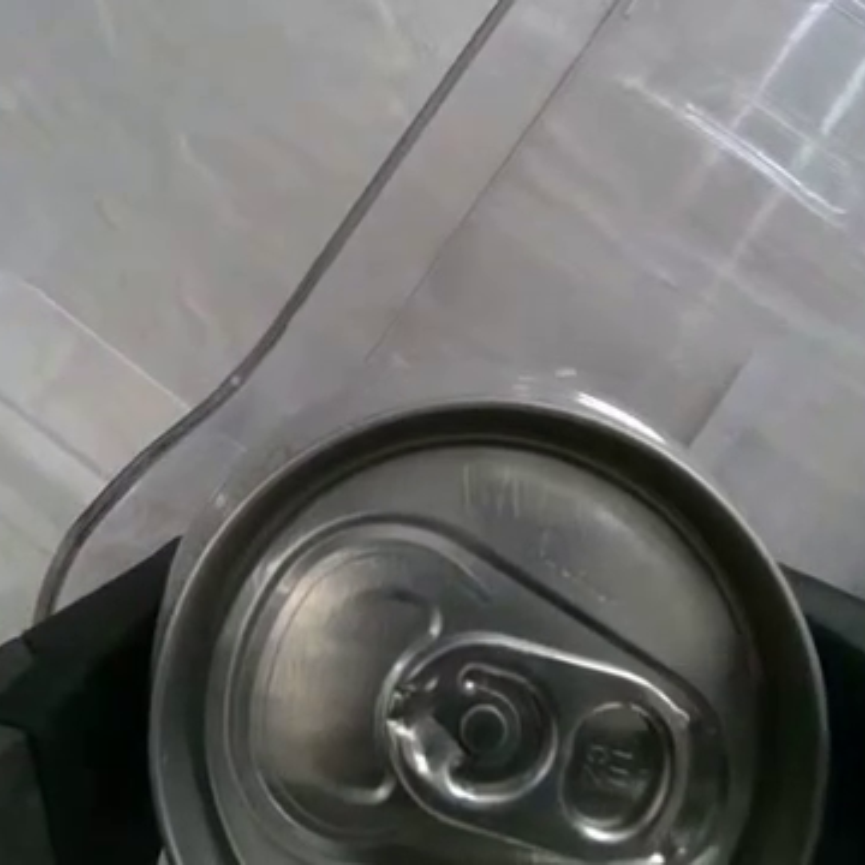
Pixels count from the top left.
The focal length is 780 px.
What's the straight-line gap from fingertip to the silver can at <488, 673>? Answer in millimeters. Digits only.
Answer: 34
